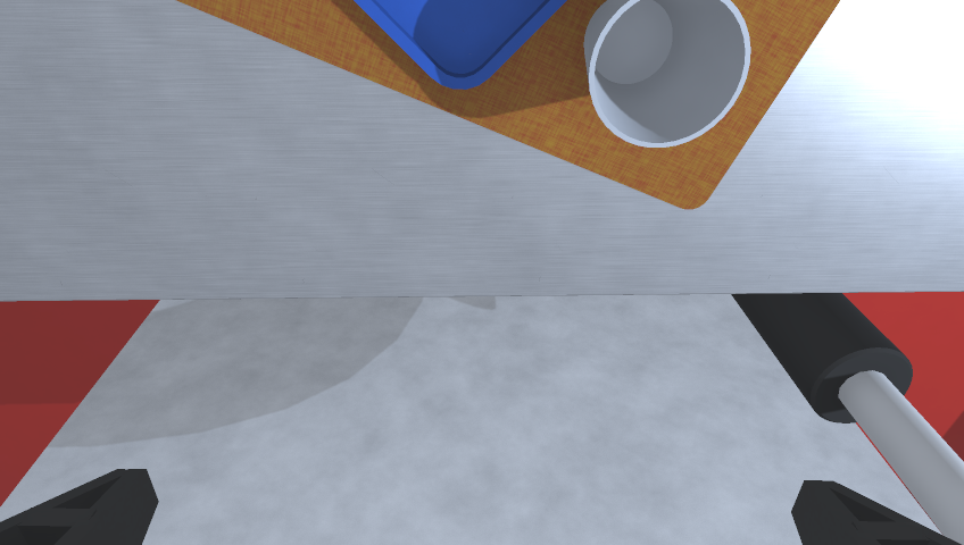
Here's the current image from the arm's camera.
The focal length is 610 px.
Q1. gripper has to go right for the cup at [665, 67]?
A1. yep

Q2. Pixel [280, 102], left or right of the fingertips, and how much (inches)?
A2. left 5.5 inches

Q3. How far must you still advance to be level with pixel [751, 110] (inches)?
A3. around 14.6 inches

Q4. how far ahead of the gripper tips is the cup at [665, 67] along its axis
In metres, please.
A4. around 0.359 metres

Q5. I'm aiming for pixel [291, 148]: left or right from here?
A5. left

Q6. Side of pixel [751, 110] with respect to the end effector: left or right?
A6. right

